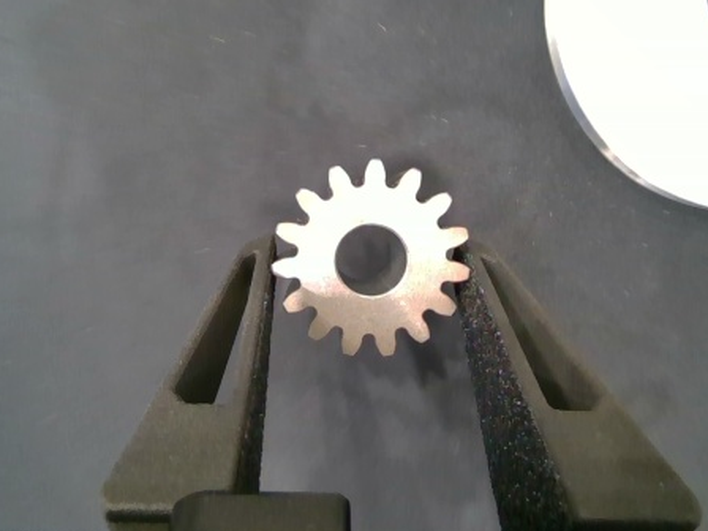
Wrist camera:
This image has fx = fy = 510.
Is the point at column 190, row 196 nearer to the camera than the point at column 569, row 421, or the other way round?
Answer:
The point at column 569, row 421.
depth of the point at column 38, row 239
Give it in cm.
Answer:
16.5 centimetres.
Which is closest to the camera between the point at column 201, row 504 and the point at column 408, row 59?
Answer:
The point at column 201, row 504.
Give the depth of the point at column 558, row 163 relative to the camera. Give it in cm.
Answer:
16.9 centimetres.
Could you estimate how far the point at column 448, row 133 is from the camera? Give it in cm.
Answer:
16.7 centimetres.
